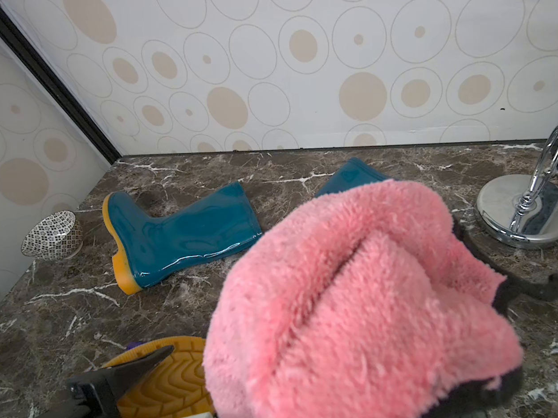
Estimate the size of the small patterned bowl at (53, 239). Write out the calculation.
Actual span ≈ 12.8 cm
Opposite edges: (26, 235), (82, 235)
Apparent span = 82 - 26 = 56 px
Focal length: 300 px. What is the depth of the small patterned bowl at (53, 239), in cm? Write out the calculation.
Depth = focal length * actual span / apparent span = 300 * 12.8 / 56 = 68.6 cm
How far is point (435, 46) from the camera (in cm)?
55.4
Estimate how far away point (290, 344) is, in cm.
6.4
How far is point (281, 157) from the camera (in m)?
0.746
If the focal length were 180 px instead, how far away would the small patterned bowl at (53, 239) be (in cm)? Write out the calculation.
Depth = focal length * actual span / apparent span = 180 * 12.8 / 56 = 41.1 cm
